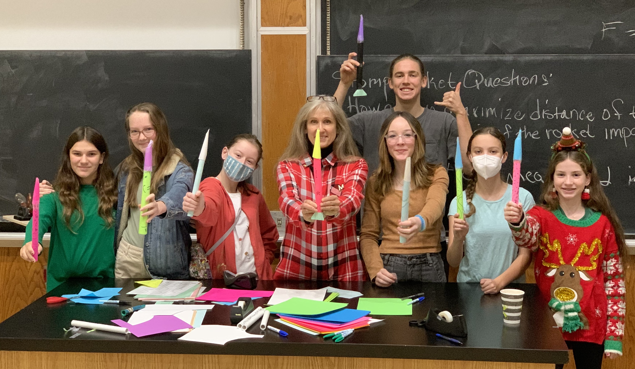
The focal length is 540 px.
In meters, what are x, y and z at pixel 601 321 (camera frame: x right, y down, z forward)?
(1.30, 0.63, 2.46)

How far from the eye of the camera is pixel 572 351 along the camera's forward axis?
2545 mm

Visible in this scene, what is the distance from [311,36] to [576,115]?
1743mm

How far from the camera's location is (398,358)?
1.74 meters

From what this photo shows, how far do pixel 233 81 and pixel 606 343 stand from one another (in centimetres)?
254

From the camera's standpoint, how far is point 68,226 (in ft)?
8.49

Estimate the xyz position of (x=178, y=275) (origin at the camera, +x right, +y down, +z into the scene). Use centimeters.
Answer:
(-69, 45, 268)

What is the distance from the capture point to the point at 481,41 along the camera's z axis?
3520mm

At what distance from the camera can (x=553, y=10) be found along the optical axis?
3488mm

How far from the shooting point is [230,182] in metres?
2.70

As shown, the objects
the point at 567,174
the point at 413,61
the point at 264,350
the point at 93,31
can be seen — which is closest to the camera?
the point at 264,350

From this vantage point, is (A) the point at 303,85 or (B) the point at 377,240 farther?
(A) the point at 303,85

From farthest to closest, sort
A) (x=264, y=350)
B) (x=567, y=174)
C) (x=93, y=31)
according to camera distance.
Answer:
(x=93, y=31)
(x=567, y=174)
(x=264, y=350)

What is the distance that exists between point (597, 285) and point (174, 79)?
8.83ft

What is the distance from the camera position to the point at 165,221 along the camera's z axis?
8.73ft

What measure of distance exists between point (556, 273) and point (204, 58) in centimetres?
243

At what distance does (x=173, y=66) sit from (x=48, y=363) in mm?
2161

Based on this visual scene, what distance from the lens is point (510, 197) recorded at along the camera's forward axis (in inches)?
105

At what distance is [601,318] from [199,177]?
6.26 ft

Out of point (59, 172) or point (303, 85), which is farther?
point (303, 85)

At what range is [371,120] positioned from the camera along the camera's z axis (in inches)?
125

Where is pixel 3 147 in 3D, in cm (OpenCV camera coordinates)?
(-206, -24, 353)
